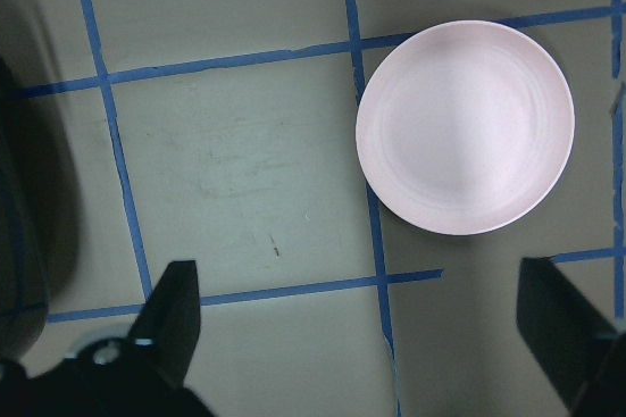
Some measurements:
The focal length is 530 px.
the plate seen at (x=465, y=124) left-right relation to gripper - Right
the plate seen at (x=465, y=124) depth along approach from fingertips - 35.3 cm
